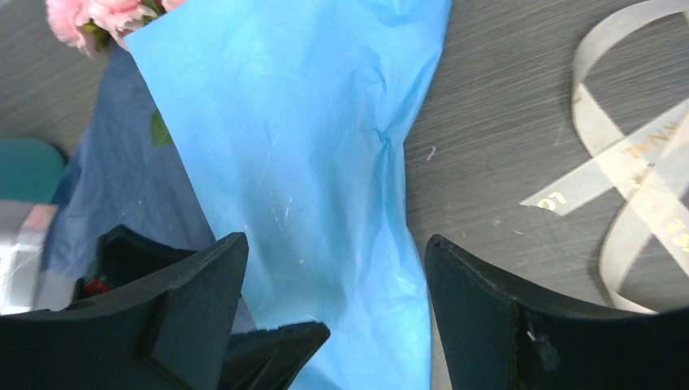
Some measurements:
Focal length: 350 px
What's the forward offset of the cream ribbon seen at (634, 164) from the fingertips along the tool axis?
8.8 centimeters
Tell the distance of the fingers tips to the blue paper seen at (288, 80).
15.3 centimeters
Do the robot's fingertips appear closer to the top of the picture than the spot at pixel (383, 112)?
no
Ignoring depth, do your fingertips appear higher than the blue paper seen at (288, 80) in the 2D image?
no
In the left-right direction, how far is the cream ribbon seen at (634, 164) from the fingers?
right: 20.5 centimeters
